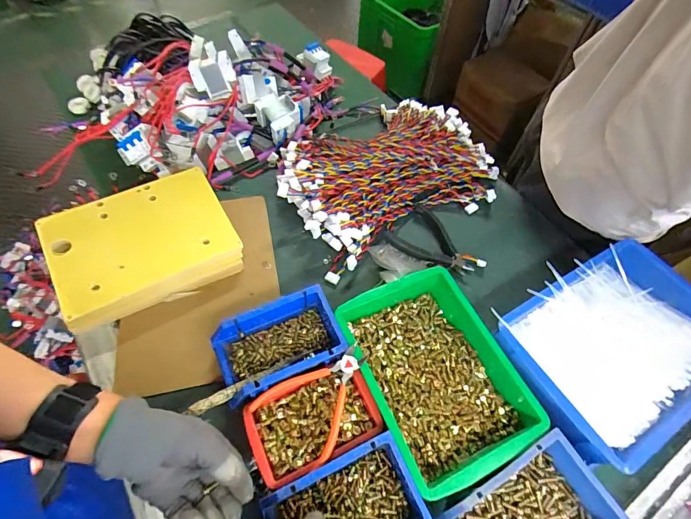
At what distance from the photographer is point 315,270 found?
60.1 centimetres

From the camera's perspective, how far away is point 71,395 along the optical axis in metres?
0.319

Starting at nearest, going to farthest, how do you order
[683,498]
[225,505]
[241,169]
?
[225,505] → [683,498] → [241,169]

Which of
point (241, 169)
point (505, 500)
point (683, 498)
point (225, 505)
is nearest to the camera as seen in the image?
point (225, 505)

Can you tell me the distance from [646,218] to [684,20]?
0.821ft

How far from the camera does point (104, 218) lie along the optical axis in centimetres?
54.7

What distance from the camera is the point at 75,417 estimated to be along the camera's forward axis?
0.310m

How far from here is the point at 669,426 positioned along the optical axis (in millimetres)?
421

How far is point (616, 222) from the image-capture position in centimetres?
57.4

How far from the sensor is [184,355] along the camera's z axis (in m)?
0.520

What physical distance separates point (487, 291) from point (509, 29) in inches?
62.88

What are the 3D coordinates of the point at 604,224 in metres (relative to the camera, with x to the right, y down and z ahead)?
(0.415, -0.056, 0.588)

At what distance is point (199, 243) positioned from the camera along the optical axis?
1.775ft

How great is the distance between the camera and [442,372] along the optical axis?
506 millimetres

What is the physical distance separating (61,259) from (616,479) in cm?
78.3

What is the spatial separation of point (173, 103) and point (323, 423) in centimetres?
64.6

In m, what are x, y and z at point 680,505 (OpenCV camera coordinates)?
(0.429, 0.316, 0.470)

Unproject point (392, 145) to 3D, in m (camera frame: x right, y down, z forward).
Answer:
(0.085, -0.205, 0.660)

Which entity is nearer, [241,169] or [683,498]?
[683,498]

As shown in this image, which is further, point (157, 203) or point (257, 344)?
point (157, 203)

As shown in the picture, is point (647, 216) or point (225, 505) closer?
point (225, 505)

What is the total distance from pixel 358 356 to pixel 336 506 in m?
0.162

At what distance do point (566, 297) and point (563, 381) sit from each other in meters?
0.116
